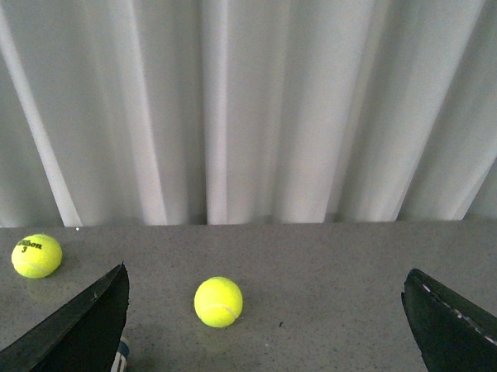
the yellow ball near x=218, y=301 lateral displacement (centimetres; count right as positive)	-3
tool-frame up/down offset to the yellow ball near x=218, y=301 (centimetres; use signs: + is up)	-25
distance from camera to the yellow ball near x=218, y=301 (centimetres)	42
